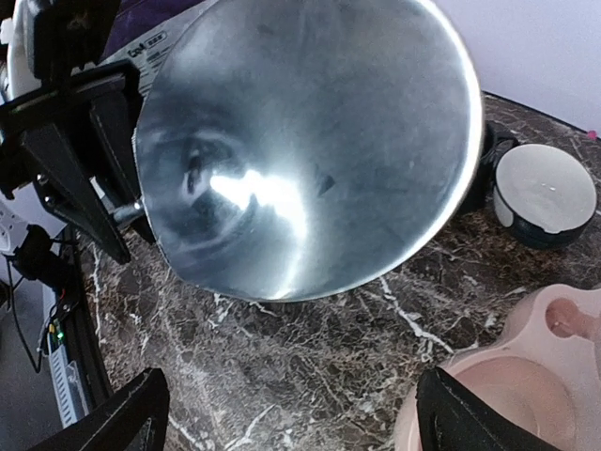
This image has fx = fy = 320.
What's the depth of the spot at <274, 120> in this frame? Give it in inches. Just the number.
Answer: 3.8
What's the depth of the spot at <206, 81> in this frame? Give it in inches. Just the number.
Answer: 4.1
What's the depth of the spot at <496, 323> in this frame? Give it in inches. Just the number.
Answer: 9.7
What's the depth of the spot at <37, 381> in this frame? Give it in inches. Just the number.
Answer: 15.8
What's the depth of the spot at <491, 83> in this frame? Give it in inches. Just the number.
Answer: 16.8
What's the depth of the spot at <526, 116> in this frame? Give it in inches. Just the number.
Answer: 14.4
